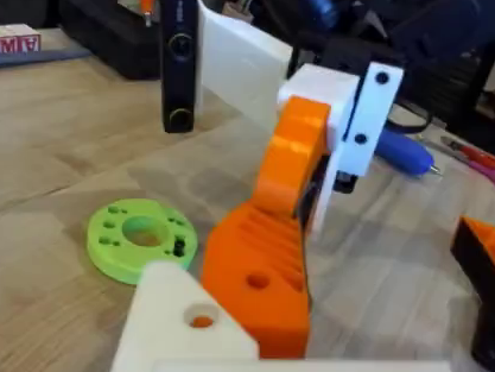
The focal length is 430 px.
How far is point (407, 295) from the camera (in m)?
0.44
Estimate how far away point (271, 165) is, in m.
0.16
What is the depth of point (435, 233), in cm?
55.9
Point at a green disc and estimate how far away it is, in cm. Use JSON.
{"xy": [139, 233], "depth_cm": 38.3}
